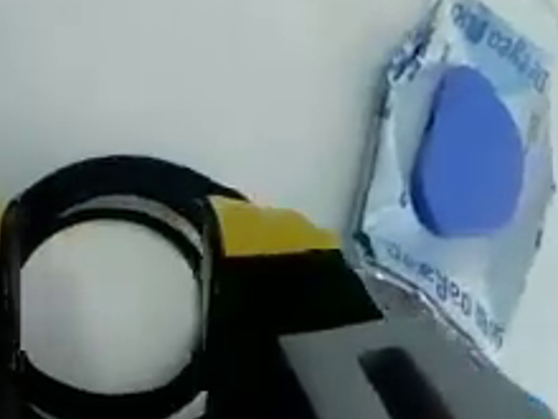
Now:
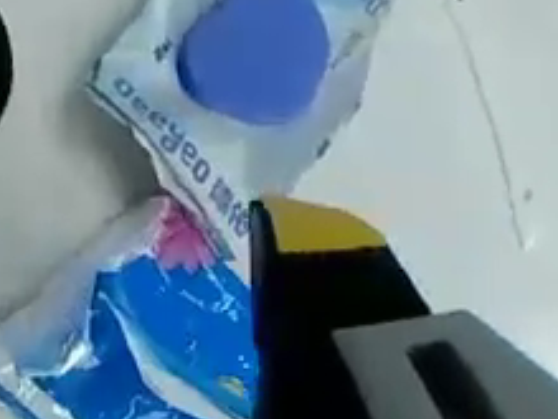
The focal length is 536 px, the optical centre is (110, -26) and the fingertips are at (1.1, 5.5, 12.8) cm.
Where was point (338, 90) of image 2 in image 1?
[536, 177]
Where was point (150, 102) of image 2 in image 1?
[415, 255]
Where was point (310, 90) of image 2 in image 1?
[517, 185]
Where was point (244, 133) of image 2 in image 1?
[479, 248]
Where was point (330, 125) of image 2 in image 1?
[539, 214]
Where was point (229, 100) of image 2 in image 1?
[462, 221]
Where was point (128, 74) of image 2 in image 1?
[390, 235]
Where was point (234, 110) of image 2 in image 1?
[468, 229]
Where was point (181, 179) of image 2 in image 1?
[455, 321]
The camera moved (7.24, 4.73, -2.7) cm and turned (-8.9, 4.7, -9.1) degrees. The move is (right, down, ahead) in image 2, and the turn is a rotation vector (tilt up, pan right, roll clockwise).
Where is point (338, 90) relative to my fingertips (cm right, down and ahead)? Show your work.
Same point in image 1: (536, 177)
Lens distortion: too large to triangulate
Estimated depth: about 27.1 cm
Right of the camera: about 12.5 cm
Down from the camera: about 6.4 cm
From the fingertips = (right, down, depth) - fingertips = (12.5, 6.4, 27.1) - (1.1, 5.5, 12.8) = (11.4, 0.9, 14.3) cm
Between the fingers? no
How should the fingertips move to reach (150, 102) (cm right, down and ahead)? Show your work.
Same point in image 1: (415, 255)
Lens distortion: too large to triangulate
Estimated depth: about 22.1 cm
Right of the camera = (x - centre x) * depth / focal length = (150 - 110) * 22.1 / 536 = 1.6 cm
Down from the camera = (y - centre y) * depth / focal length = (102 - (-26)) * 22.1 / 536 = 5.3 cm
From the fingertips = (right, down, depth) - fingertips = (1.6, 5.3, 22.1) - (1.1, 5.5, 12.8) = (0.5, -0.2, 9.3) cm
Between the fingers? no
